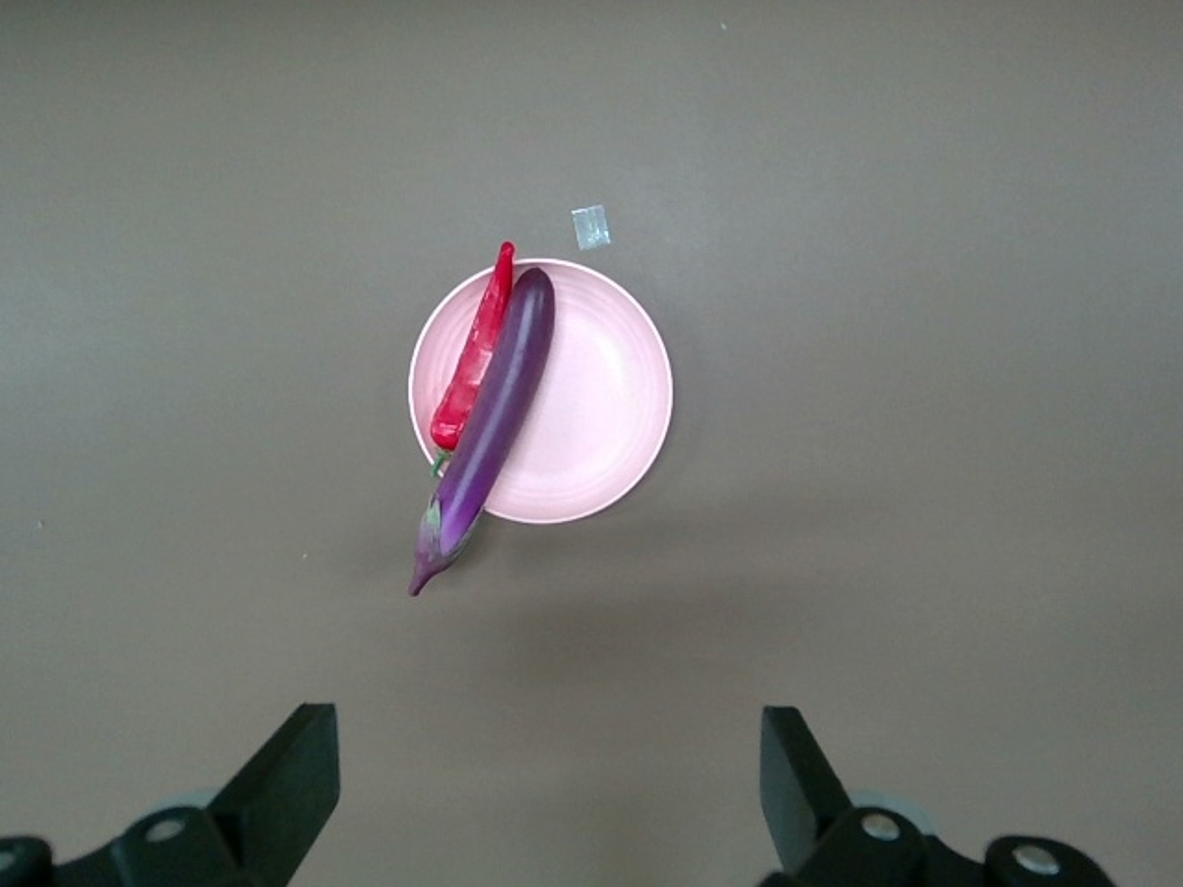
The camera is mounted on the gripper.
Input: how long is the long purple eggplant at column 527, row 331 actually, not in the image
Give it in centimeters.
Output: approximately 23 centimeters
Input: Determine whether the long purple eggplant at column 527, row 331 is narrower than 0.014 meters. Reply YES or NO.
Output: NO
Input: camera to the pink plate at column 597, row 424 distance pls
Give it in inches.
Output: approximately 22 inches
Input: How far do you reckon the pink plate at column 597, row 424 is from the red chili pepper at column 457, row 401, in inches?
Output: approximately 4 inches
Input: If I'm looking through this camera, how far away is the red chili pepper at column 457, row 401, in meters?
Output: approximately 0.53 meters
